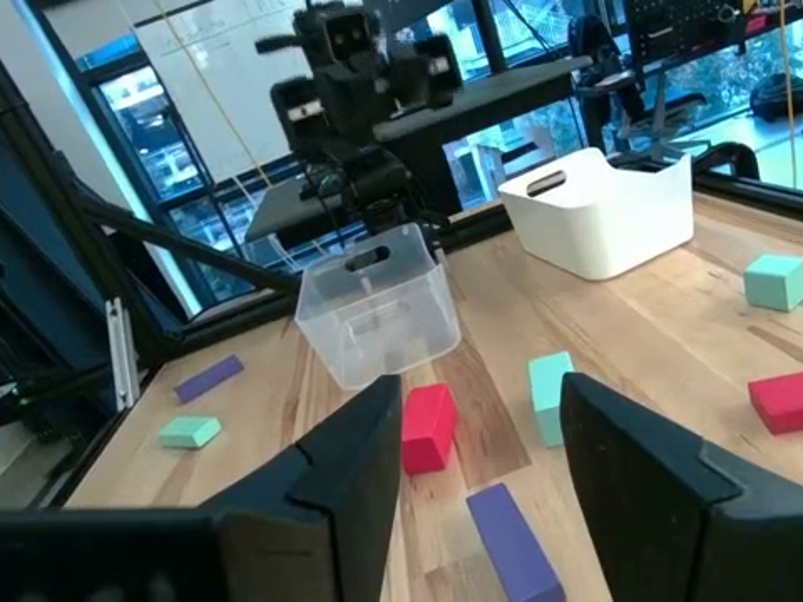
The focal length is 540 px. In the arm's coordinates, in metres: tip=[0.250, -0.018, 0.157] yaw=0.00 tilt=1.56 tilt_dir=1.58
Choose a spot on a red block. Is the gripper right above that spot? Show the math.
Red block: pixel (427, 425)
Going straight down, the gripper lands: below the picture
Offset right in the picture ≈ -0.066 m
Offset up in the picture ≈ 0.214 m
Picture right, in the arm's axes = (cos(yaw), sin(yaw)) = (cos(0.00), sin(0.00)) = (1.000, 0.000)
Picture up, in the arm's axes = (-sin(yaw), cos(yaw)) = (0.000, 1.000)
Move = offset right × picture right + offset up × picture up = -0.066 × (1.000, 0.000) + 0.214 × (0.000, 1.000) = (-0.066, 0.214) m
New position = tip + move = (0.250, -0.018) + (-0.066, 0.214) = (0.184, 0.196) m
Distance to move = √((-0.066)² + 0.214²) = 0.224 m
Lined up (within 0.02 m)? 0.224 ≥ 0.02, so no
